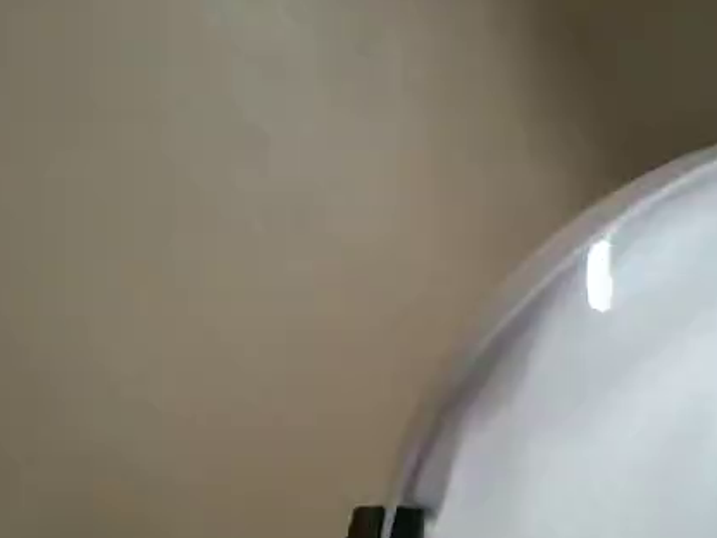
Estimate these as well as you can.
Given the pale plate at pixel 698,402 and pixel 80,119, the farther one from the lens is pixel 80,119.
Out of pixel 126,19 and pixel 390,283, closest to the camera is pixel 126,19.
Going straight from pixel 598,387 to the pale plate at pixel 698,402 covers 3.8cm.
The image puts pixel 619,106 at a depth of 30.7cm.
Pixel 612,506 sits 19.5cm from the camera.
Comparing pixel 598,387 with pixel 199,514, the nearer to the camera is pixel 598,387.
